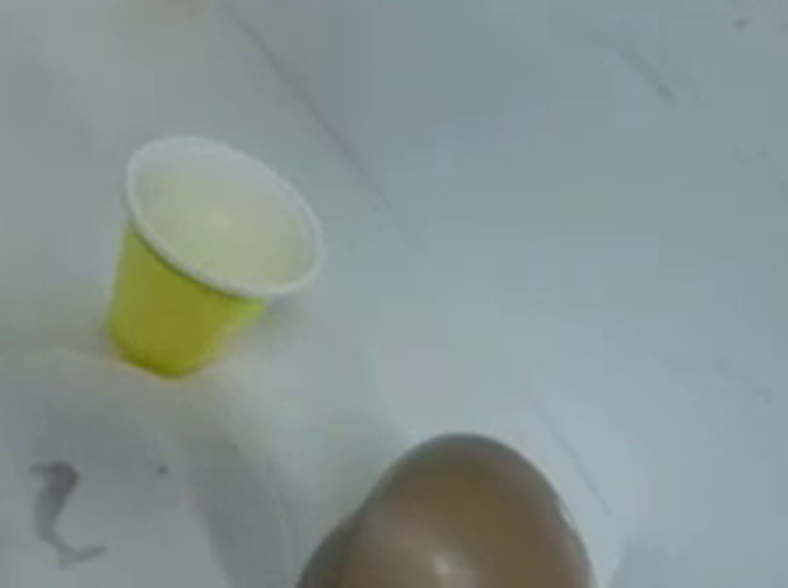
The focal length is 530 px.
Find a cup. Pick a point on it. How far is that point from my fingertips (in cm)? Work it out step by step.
Where the fingertips would meet: pixel (293, 587), depth ~ 10.7 cm
Cup: pixel (225, 236), depth ~ 20.0 cm
Forward = object depth - fingertip depth = 20.0 - 10.7 = 9.3 cm
Right of the fingertips ~ -3.2 cm
Down from the fingertips ~ -9.3 cm
Total distance = sqrt(forward**2 + right**2 + down**2) = sqrt(9.3**2 + (-3.2)**2 + (-9.3)**2) = 13.5 cm
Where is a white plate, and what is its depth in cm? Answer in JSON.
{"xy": [29, 505], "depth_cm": 15.4}
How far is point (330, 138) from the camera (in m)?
0.42
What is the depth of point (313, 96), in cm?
42.8
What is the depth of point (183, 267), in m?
0.16
